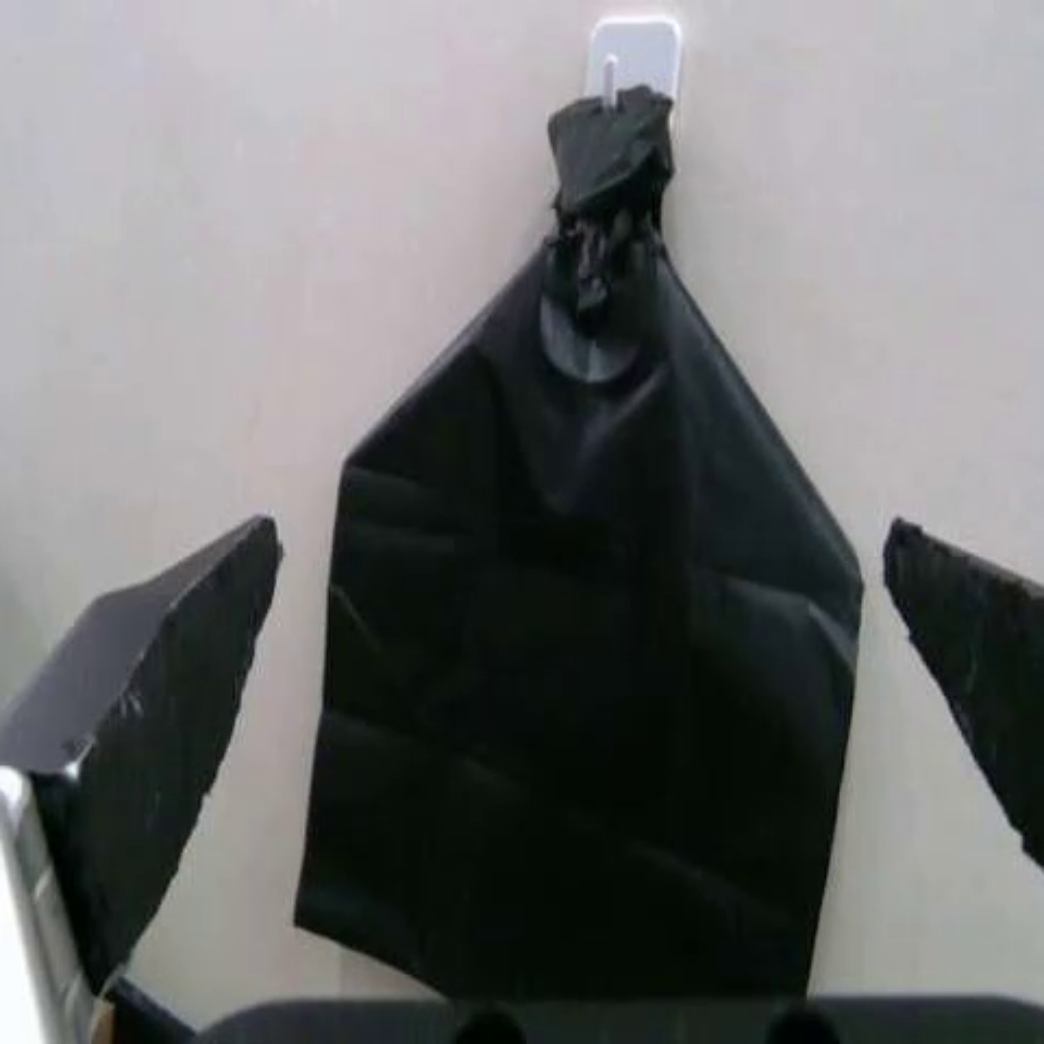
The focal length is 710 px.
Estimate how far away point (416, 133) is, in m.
0.436
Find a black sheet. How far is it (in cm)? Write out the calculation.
Location: (586, 697)
Edge pixels: (338, 519), (857, 573)
Size in the image = √((857 - 338)² + (573 - 519)²) = 522 px
True size ≈ 30.0 cm
Depth = focal length × true size / size in the image = 710 × 30.0 / 522 = 40.8 cm
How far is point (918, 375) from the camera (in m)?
0.330
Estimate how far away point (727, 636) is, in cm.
36.0
